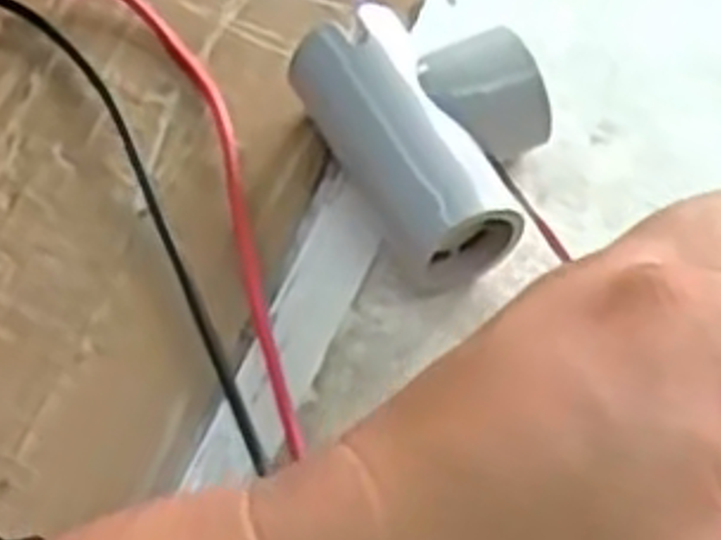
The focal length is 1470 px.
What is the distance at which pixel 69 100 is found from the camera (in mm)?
420

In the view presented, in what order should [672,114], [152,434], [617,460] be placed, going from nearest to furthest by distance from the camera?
[617,460]
[152,434]
[672,114]

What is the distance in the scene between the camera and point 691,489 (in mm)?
242

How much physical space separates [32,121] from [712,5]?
20.4 centimetres

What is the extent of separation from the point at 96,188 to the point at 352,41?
0.08 meters

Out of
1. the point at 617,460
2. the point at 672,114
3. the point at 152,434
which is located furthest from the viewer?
the point at 672,114

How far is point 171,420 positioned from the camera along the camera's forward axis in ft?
1.21

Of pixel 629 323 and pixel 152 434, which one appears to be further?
pixel 152 434

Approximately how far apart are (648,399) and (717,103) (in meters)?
0.20

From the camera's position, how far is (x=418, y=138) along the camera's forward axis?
37.2 cm

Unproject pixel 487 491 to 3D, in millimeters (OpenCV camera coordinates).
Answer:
(21, 36, 239)

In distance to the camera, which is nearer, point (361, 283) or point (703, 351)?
point (703, 351)

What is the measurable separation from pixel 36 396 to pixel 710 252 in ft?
0.57

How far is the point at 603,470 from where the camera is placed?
0.24 m

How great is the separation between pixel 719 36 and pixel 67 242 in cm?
20.0

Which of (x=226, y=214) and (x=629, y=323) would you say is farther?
(x=226, y=214)

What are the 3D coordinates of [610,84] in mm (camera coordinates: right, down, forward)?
(73, -54, 427)

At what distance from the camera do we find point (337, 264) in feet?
1.29

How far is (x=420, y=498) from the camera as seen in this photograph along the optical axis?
24.2 cm

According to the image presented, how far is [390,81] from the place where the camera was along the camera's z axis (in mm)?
382

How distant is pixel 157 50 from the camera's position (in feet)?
1.41

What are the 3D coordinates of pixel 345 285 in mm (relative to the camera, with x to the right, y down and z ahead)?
(-4, 4, 392)

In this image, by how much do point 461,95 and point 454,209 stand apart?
0.04 meters
